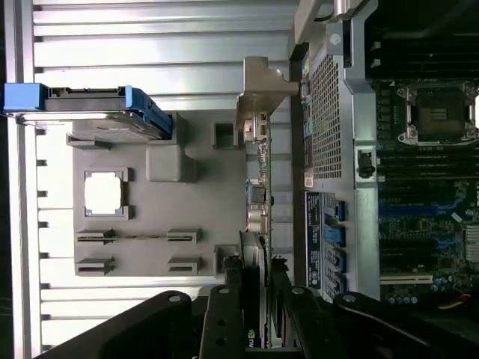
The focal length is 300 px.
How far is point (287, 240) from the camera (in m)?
0.374
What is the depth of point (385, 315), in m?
0.090
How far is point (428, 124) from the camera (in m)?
0.353
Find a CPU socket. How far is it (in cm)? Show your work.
Position in the image: (439, 108)
Opposite edges: (437, 84), (438, 145)
Span in pixels = √((438 − 437)² + (145 − 84)²) = 61 px
Actual span ≈ 7.4 cm
Depth = focal length × actual span ÷ span in pixels = 300 × 7.4 ÷ 61 = 36.4 cm
